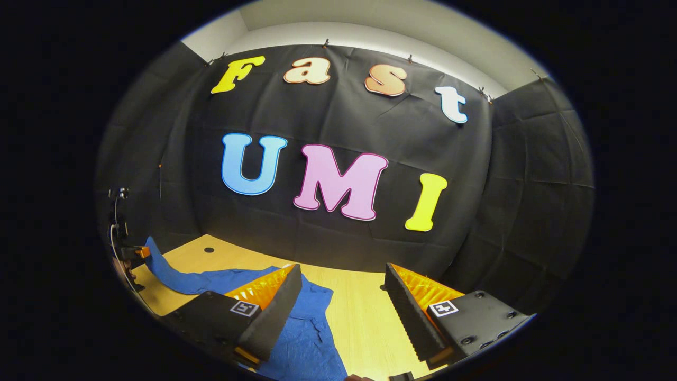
[request] How far from the camera would you say point (476,197) is in inches?
[reply] Roughly 26.9 inches
[request] Tell me the distance from the viewpoint to point (373,156). In inches, please.
[reply] Roughly 25.8 inches
[request] How far does point (365,186) lie from the point of view of this shot in inches?
[reply] Roughly 26.7 inches
[request] what depth is point (355,94) at
In inches, please.
[reply] Roughly 24.3 inches
[request] Distance of point (440,118) from the lens in inches?
[reply] Roughly 24.2 inches
[request] how far is point (476,197) from point (477,216) in real life
In inches, please.
[reply] Roughly 4.7 inches
[request] How far into the scene is point (294,196), counting from the camera in inches?
[reply] Roughly 27.3 inches
